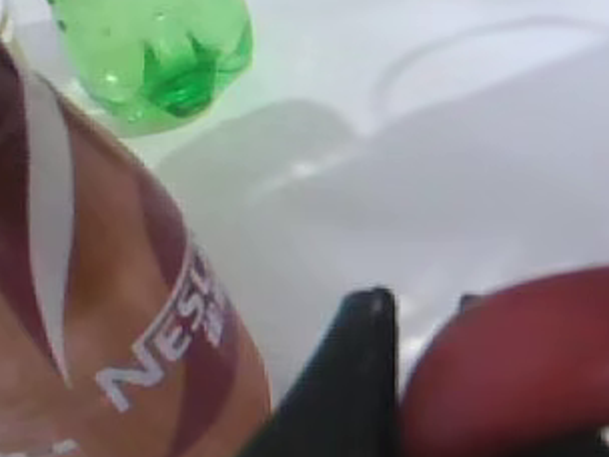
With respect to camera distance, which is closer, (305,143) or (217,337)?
(217,337)

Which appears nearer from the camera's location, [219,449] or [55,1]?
[219,449]

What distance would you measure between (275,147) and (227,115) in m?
0.028

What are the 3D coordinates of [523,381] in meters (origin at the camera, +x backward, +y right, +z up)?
(-0.077, 0.017, -0.012)

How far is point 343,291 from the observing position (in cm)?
26.3

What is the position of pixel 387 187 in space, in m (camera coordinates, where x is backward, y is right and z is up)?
(-0.284, 0.024, 0.012)

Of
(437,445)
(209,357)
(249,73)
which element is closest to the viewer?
(437,445)

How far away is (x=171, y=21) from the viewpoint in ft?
1.052

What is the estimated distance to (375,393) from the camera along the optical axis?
94 mm

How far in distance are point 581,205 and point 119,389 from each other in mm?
133

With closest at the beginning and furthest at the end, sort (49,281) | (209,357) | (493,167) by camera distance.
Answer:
(49,281), (209,357), (493,167)

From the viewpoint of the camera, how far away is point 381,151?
0.970ft

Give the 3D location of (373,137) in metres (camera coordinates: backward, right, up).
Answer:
(-0.301, 0.021, 0.028)

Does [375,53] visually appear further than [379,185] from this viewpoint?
Yes

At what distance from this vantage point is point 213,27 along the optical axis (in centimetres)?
33.0

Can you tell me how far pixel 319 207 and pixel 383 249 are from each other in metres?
0.028

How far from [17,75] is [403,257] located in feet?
0.418

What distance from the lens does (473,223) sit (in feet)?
0.869

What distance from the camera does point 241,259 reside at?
28.3cm

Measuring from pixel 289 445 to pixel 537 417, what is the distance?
0.071 feet

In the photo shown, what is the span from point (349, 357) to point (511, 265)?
0.158 metres

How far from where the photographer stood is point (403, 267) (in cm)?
26.1

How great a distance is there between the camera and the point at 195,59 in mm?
331
